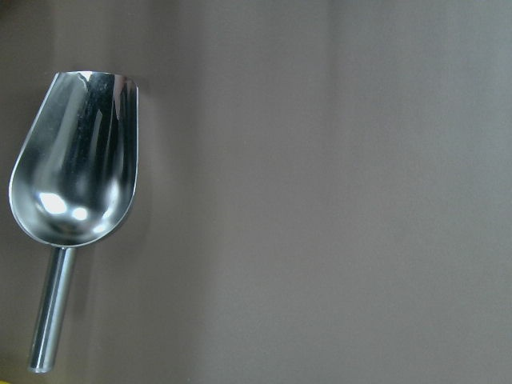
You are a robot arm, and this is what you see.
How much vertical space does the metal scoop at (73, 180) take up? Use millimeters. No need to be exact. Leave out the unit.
54
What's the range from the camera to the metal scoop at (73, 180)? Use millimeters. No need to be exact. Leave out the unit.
285
